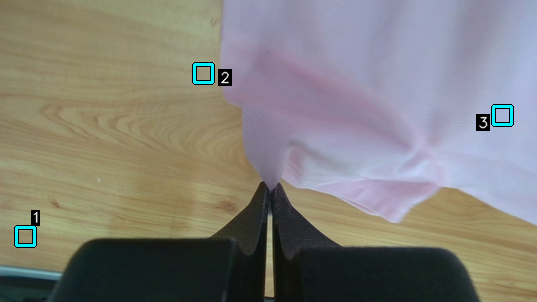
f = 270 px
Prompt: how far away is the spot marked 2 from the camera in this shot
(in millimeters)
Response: 157

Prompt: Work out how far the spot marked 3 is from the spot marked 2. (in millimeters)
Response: 189

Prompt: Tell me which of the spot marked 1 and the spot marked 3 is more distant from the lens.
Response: spot marked 1

